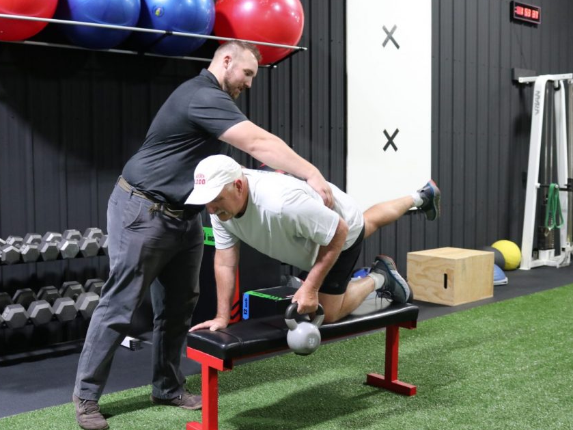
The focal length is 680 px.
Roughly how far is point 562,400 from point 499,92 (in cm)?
452

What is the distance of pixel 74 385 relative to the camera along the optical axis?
10.3 ft

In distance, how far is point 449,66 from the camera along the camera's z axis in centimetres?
614

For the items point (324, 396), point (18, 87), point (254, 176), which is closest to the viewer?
point (254, 176)

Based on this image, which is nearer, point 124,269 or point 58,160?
point 124,269

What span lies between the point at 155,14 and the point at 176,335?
1710 mm

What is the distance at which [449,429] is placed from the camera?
2520 millimetres

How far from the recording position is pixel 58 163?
379 centimetres

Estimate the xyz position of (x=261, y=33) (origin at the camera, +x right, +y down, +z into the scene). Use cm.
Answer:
(-14, -103, 386)

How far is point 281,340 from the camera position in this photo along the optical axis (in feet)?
8.00

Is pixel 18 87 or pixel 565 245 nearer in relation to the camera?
pixel 18 87

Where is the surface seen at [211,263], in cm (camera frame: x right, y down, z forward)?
(-44, 28, 395)

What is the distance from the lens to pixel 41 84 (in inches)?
146

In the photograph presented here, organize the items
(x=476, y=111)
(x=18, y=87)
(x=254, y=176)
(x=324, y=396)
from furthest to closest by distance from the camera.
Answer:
(x=476, y=111), (x=18, y=87), (x=324, y=396), (x=254, y=176)

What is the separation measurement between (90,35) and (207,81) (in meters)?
1.15

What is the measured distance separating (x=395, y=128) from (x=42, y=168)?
2.87m

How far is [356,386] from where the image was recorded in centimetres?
305

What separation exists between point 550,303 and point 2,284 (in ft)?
11.7

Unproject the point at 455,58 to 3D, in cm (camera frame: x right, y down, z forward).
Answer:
(154, -143, 620)

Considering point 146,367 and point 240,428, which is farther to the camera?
point 146,367

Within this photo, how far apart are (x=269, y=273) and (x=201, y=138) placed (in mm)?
1740

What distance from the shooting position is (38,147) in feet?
12.2

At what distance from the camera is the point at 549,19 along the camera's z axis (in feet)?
24.2
